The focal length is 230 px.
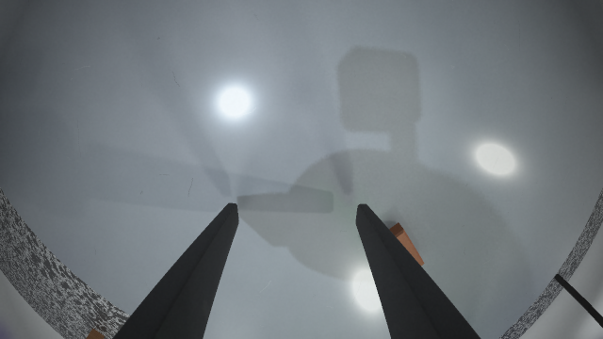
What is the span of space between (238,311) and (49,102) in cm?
25.5

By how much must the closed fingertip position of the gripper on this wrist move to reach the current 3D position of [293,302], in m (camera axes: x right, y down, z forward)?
(-0.004, 0.084, 0.037)

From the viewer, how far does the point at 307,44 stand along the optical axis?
11.6 centimetres

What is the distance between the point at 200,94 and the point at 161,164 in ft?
0.17

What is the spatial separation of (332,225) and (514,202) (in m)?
0.18

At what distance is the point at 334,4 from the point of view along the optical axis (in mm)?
108

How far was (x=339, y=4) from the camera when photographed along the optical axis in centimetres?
10.8

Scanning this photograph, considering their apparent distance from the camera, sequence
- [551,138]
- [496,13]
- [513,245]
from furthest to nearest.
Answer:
[513,245] > [551,138] > [496,13]

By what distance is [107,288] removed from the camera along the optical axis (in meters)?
0.17

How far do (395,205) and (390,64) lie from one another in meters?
0.09

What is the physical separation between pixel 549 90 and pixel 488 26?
10.5 cm

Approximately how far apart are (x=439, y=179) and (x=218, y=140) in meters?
0.15

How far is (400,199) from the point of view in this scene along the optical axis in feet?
0.48

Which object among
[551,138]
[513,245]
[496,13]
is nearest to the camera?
[496,13]

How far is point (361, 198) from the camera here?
0.14 metres

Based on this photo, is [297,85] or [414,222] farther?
[414,222]

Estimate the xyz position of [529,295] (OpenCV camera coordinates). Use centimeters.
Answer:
(38.9, 21.5, 21.8)

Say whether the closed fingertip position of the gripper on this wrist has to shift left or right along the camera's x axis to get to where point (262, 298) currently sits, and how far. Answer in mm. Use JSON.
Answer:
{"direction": "left", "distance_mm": 29}

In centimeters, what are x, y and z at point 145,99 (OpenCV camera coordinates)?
(-9.8, -4.4, 12.0)

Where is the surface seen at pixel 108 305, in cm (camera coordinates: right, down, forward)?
(-144.8, 102.3, 110.9)

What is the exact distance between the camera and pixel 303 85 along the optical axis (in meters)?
0.12

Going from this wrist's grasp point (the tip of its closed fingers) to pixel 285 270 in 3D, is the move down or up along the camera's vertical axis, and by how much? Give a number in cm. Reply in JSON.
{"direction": "down", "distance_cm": 4.8}

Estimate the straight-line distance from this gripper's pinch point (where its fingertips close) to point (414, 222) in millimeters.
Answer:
86

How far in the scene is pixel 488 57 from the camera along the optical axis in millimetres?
116

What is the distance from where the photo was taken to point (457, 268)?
0.17 m

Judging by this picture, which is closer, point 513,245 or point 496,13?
point 496,13

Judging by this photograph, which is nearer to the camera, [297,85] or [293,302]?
[297,85]
